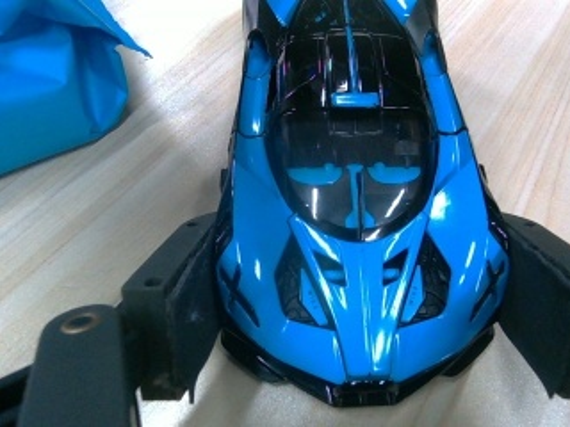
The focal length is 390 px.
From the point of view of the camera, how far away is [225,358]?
3.82 inches

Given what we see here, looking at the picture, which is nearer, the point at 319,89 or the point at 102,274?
the point at 319,89

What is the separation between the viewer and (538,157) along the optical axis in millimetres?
124

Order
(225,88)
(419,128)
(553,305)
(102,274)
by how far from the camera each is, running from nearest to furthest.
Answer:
(553,305) < (419,128) < (102,274) < (225,88)

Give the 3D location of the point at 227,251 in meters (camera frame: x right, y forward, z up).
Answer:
(-0.011, 0.079, -0.008)

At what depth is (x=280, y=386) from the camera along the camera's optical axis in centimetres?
9.4

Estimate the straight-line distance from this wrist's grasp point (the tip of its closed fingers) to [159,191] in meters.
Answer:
0.062

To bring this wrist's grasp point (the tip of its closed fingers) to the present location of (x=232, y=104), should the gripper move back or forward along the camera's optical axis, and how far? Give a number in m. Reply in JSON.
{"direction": "forward", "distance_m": 0.030}

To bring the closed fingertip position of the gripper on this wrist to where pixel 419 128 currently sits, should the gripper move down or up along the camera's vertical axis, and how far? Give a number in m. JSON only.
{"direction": "up", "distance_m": 0.027}

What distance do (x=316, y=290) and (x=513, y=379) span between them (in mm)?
59

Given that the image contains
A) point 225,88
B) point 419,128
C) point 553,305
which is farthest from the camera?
point 225,88

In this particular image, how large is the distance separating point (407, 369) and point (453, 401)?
3.1cm

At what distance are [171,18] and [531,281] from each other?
0.169 m

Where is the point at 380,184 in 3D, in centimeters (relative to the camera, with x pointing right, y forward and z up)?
(2.1, 8.2, 0.6)

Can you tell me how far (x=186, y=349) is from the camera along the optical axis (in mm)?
69

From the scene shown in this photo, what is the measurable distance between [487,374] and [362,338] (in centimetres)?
4.4

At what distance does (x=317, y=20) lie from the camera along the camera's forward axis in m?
0.100

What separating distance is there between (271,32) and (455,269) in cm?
7.8

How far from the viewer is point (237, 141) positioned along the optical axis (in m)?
0.093

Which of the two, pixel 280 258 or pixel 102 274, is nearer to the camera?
pixel 280 258

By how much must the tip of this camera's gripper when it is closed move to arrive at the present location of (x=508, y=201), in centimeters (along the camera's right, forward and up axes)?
(5.1, 0.4, 1.1)

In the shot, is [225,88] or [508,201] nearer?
[508,201]

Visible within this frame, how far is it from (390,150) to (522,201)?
61 mm

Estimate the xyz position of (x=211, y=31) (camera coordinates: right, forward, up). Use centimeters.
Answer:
(-3.1, 16.5, 7.7)

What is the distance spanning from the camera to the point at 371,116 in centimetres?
8.6

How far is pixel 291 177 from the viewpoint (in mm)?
85

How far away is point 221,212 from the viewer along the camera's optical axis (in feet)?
0.281
